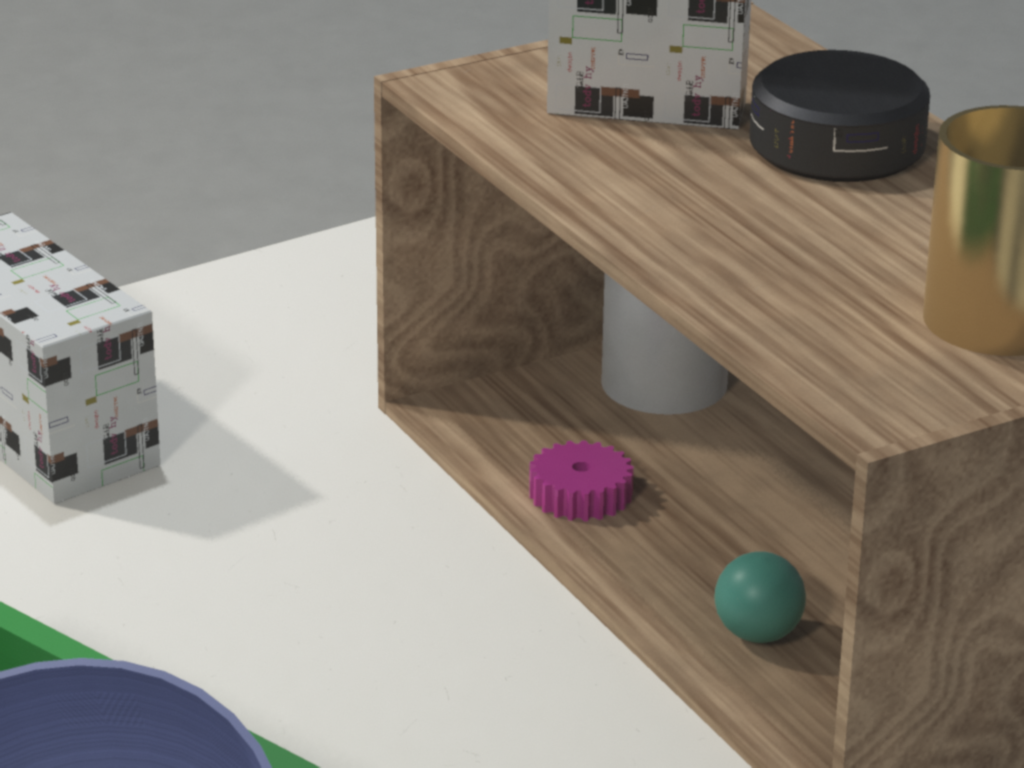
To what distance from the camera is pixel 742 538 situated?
148.6 cm

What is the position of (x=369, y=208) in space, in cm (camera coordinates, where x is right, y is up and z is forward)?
(-18.2, 22.5, 382.5)

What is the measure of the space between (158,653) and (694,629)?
253 mm

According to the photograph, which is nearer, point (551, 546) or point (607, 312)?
point (551, 546)

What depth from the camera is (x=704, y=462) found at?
1.550 metres

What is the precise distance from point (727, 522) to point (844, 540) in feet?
0.195

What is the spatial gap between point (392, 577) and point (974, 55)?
2.958 meters

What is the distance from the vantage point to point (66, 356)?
1.488 m

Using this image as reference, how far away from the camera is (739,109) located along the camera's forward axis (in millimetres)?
1460

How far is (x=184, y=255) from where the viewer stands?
3.704 metres

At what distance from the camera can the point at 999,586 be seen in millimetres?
1260

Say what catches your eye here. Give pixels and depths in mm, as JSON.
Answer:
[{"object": "can", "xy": [839, 115], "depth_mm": 1397}, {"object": "ball", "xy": [760, 597], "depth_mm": 1380}]

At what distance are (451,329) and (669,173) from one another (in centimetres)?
22.3

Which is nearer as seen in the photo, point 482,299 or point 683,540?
point 683,540

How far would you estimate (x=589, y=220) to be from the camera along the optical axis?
137.5cm

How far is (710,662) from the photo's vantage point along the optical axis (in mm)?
1392

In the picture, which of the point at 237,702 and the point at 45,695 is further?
the point at 237,702

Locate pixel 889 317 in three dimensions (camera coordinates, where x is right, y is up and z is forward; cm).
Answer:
(16.4, 2.9, 129.6)
